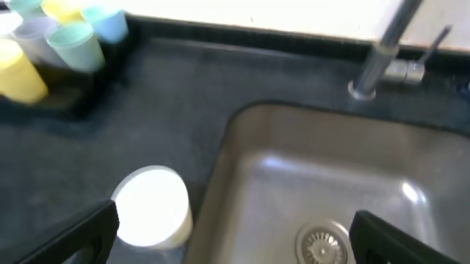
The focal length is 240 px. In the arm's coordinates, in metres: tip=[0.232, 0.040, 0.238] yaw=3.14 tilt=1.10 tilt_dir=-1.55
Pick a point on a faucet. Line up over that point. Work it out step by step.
Faucet: at (382, 50)
Where the gripper would land: below the picture
Offset right in the picture ≈ 0.206 m
Offset up in the picture ≈ 0.279 m
Picture right, in the arm's axes = (cos(yaw), sin(yaw)) = (cos(3.14), sin(3.14)) = (-1.000, 0.002)
Picture up, in the arm's axes = (-sin(yaw), cos(yaw)) = (-0.002, -1.000)
Move = offset right · picture right + offset up · picture up = 0.206 · (-1.000, 0.002) + 0.279 · (-0.002, -1.000) = (-0.207, -0.279) m
Target = tip + move = (0.232, 0.040) + (-0.207, -0.279) = (0.025, -0.239) m
Length of the move = √((-0.207)² + (-0.279)²) = 0.347 m
Lined up to begin with (within 0.02 m)? 0.347 ≥ 0.02, so no
